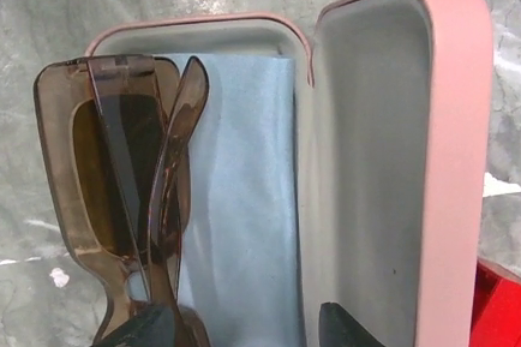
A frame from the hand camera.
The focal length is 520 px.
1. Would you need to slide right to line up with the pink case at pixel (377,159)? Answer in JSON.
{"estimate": true}
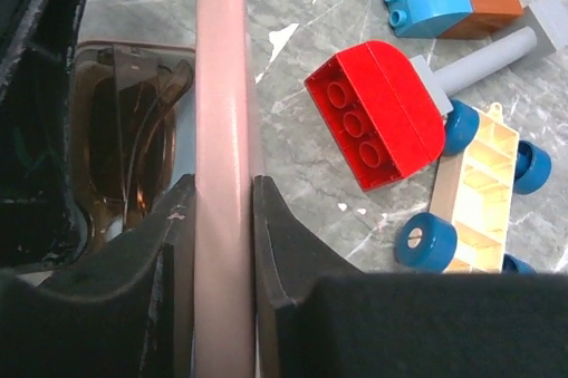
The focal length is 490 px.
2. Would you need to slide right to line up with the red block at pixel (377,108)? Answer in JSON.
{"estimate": true}
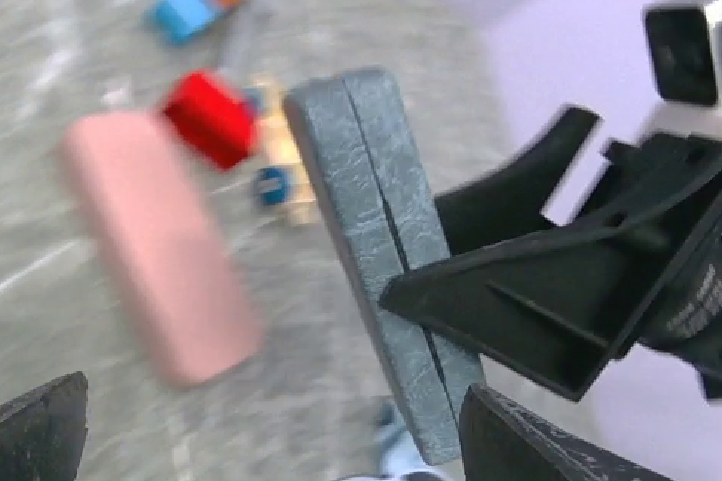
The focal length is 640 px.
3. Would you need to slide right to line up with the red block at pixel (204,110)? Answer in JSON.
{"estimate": false}
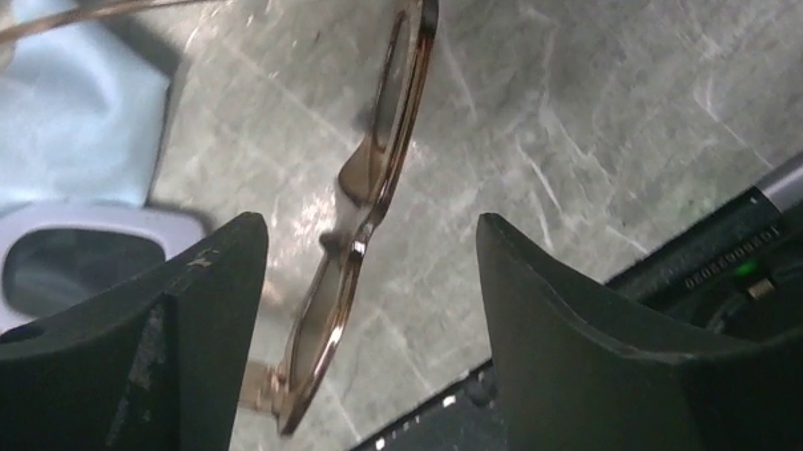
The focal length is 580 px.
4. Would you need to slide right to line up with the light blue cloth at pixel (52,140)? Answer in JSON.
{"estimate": false}
